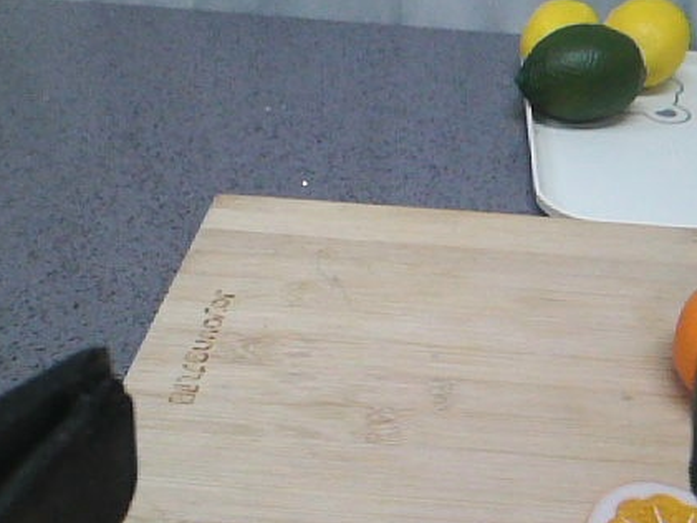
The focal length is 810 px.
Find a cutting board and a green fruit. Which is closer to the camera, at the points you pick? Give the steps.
Cutting board: at (394, 399), depth: about 32.9 cm
Green fruit: at (583, 75), depth: about 53.4 cm
Compare the depths: 32.9 < 53.4
Closer to the camera: cutting board
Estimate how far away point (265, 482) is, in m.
0.294
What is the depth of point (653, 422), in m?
0.328
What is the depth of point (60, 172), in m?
0.487
